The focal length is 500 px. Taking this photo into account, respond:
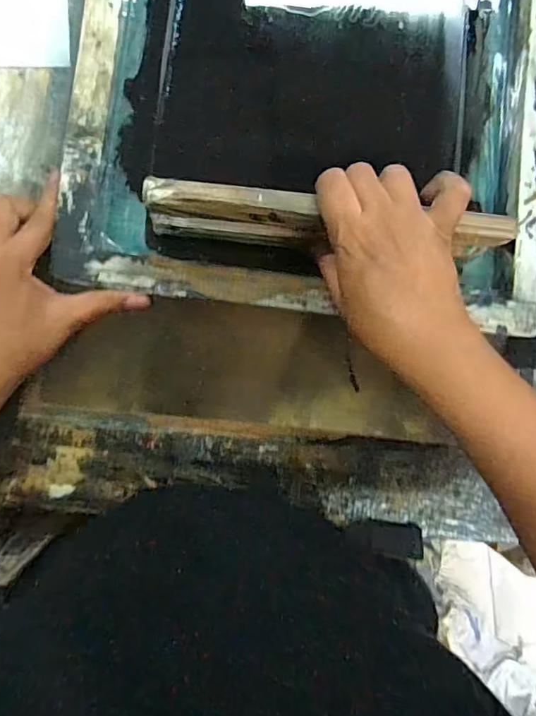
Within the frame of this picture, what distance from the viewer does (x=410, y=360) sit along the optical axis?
0.324 m

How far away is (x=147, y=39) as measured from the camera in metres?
0.386

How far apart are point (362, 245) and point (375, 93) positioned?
0.698ft

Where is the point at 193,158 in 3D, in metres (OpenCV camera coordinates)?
(-0.066, -0.177, 0.420)

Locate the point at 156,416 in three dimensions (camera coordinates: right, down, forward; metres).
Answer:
(-0.096, 0.046, 0.450)

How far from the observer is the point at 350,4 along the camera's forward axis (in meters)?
0.407

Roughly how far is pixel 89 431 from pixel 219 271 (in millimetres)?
169

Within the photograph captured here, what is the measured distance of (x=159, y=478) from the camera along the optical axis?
0.440 m

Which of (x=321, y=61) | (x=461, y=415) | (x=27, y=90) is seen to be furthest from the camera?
(x=321, y=61)

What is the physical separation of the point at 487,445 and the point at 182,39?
1.276 feet

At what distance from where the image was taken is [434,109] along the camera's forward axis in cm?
43.6

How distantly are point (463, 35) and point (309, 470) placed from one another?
0.417 meters

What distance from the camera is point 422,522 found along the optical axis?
18.94 inches

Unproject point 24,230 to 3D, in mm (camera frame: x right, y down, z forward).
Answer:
(-181, -95, 357)

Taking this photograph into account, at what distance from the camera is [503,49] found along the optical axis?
42.6 centimetres

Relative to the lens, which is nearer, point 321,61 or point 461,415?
point 461,415

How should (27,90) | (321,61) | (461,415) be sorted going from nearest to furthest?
1. (461,415)
2. (27,90)
3. (321,61)

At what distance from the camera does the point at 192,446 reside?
44.3 cm

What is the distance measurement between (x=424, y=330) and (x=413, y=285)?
0.028 metres

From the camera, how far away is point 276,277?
408 mm

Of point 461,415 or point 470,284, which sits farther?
point 470,284

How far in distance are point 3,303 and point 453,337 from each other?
0.300 m
